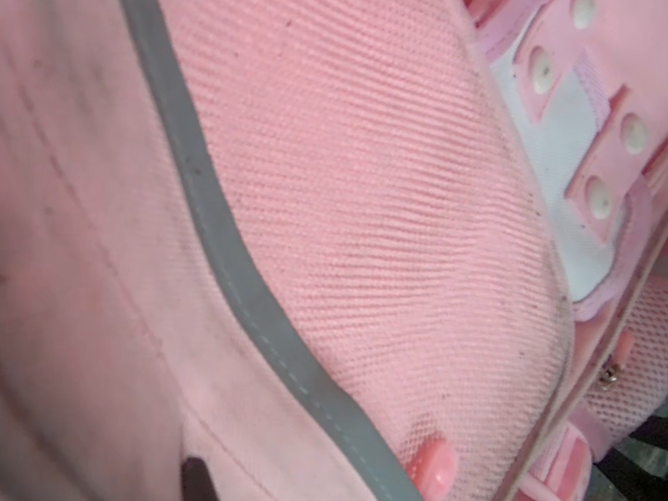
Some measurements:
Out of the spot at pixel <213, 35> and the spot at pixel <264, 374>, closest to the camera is the spot at pixel <213, 35>.
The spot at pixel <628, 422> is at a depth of 26.4 cm.
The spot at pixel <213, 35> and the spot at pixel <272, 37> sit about 1.4 cm from each other.
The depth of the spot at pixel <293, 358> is 11.5 cm.
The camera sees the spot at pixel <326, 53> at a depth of 10.3 cm.
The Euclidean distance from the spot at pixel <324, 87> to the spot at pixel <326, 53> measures 0.6 cm.
